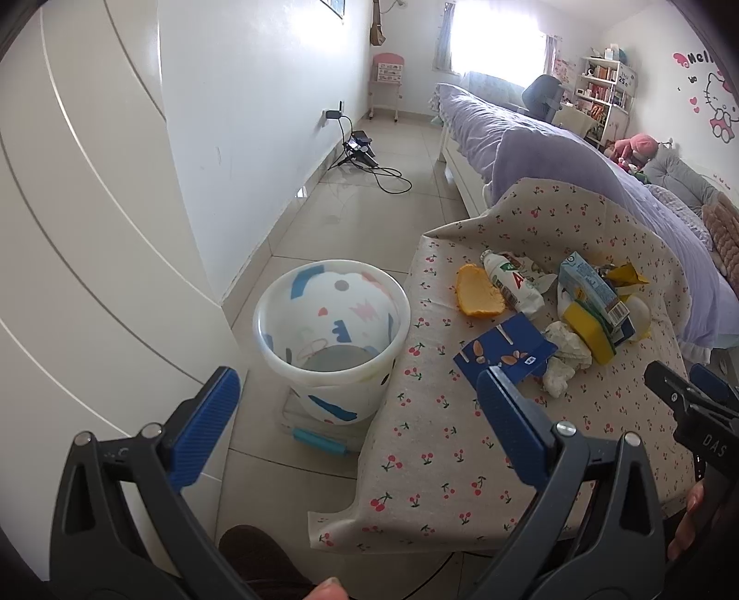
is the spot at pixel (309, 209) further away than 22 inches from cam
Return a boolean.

true

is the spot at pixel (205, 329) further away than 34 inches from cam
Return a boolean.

false

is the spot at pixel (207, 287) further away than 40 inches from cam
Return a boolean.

false

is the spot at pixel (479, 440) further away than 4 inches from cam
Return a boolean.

true

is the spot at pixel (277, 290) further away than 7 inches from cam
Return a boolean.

true

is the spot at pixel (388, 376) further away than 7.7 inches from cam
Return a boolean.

true

